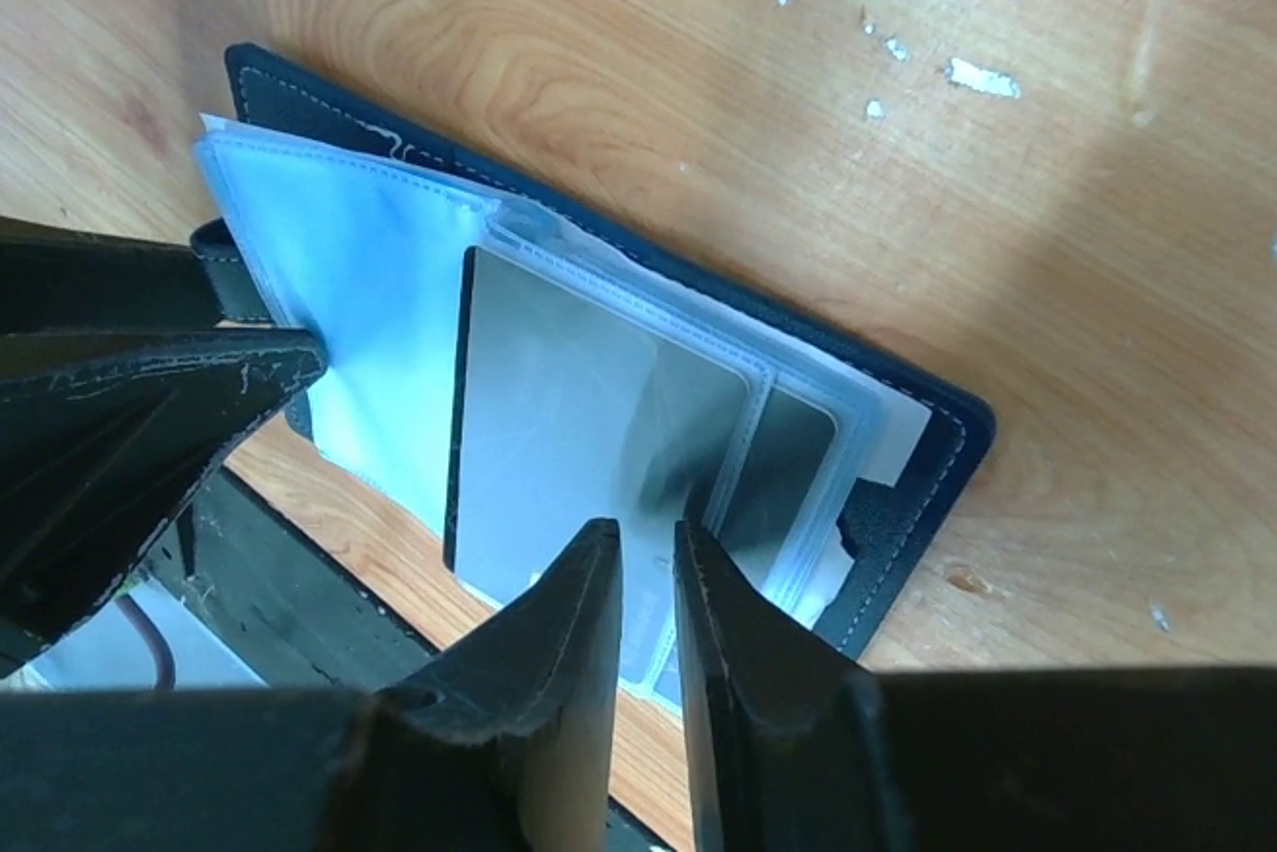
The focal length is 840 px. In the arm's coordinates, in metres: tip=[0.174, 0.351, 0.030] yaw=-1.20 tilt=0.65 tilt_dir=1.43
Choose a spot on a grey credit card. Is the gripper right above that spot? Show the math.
Grey credit card: at (597, 408)
Going straight down, the gripper lands at: (647, 514)
Offset right in the picture ≈ -0.009 m
Offset up in the picture ≈ 0.020 m
Picture right, in the arm's axes = (cos(yaw), sin(yaw)) = (cos(-1.20), sin(-1.20)) = (0.362, -0.932)
Picture up, in the arm's axes = (-sin(yaw), cos(yaw)) = (0.932, 0.362)
Move = offset right × picture right + offset up × picture up = -0.009 × (0.362, -0.932) + 0.020 × (0.932, 0.362) = (0.015, 0.016) m
Target = tip + move = (0.174, 0.351) + (0.015, 0.016) = (0.189, 0.367) m
Length of the move = √(0.015² + 0.016²) = 0.022 m
Lined up (within 0.02 m)? 0.022 ≥ 0.02, so no
